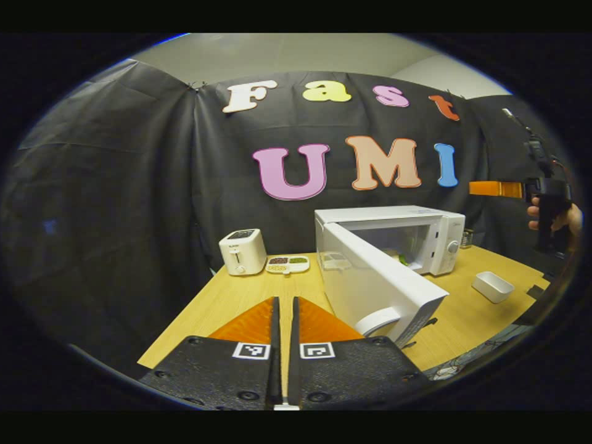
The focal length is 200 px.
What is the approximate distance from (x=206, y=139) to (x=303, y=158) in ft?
1.449

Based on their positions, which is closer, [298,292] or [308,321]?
[308,321]

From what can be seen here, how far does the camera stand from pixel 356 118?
71.3 centimetres

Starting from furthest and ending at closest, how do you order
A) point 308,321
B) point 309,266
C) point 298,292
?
point 309,266
point 298,292
point 308,321

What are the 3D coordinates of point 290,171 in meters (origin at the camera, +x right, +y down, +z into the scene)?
(-0.020, -0.232, 0.774)

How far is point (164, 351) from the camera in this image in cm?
23.7

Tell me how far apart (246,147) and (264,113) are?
188 mm

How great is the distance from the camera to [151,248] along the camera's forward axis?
0.580 metres

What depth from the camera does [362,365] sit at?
0.180 ft

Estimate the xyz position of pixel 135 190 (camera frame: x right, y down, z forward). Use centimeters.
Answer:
(-56.4, -13.0, 51.8)

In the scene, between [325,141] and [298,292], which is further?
[325,141]

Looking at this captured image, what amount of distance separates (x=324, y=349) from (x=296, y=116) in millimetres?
859

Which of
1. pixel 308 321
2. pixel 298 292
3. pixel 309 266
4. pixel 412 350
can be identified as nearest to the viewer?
pixel 308 321

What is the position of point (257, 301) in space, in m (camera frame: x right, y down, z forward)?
(-0.099, 0.235, 0.465)

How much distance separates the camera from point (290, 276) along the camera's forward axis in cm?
61.1

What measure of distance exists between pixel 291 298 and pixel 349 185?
560 millimetres

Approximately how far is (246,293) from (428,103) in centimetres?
125.6

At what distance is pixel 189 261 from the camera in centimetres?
77.8

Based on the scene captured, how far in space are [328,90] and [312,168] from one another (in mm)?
436

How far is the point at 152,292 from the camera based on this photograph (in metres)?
0.548

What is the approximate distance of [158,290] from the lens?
0.580m

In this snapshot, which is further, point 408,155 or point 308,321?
point 408,155

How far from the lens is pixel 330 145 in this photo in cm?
74.7
